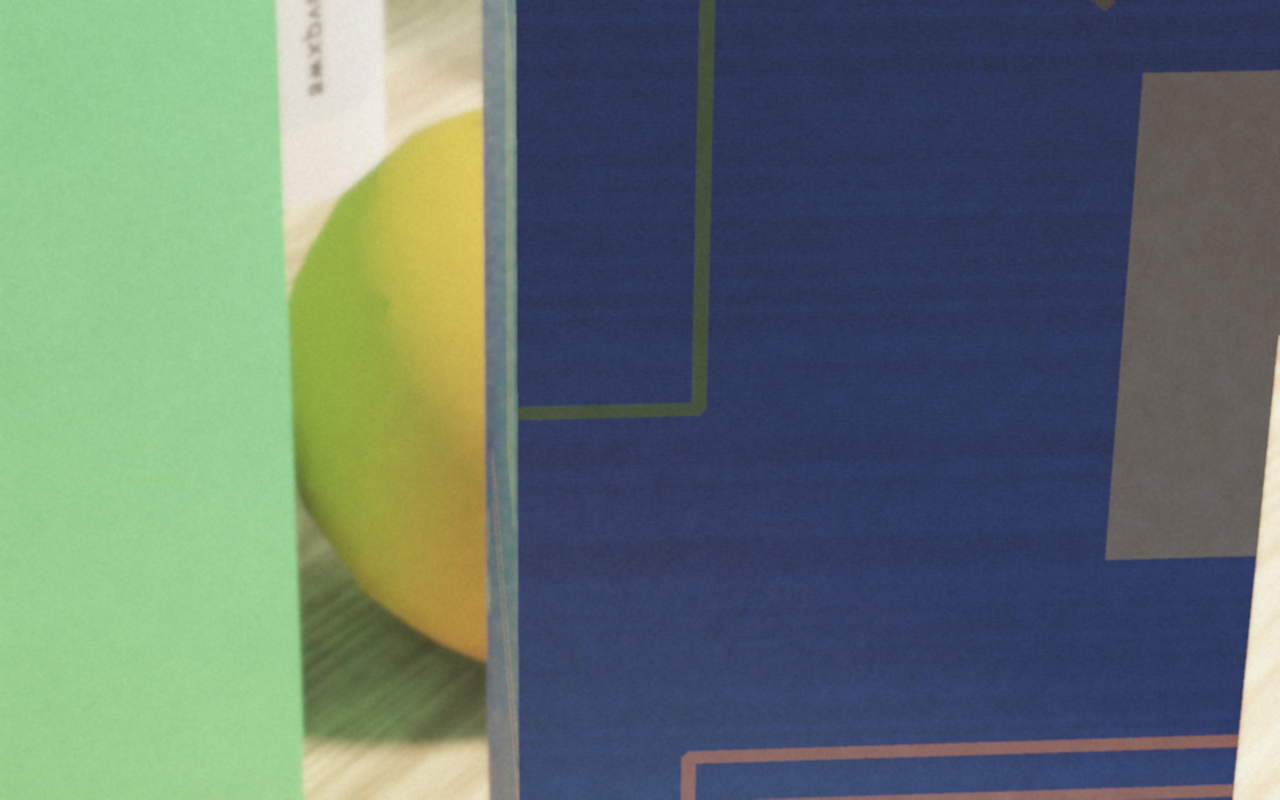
Operator: Depth of point [27, 235] from the viewer, in centimeters?
Robot: ~45.6 centimeters
Operator: At what distance from the camera does point [125, 642] appear, in centimeters?
Robot: ~48.5 centimeters
Operator: Determine the distance from point [1208, 494] to point [543, 722]. [centimeters]
Robot: ~5.8 centimeters
Operator: Estimate depth: point [1208, 494]. [centimeters]
Robot: ~31.6 centimeters
Operator: Compare the depth of point [543, 722] and point [84, 342]; which is closer to the camera?
Robot: point [543, 722]
Operator: Which is the more faraway one, point [345, 73] or point [1174, 474]?
Robot: point [345, 73]
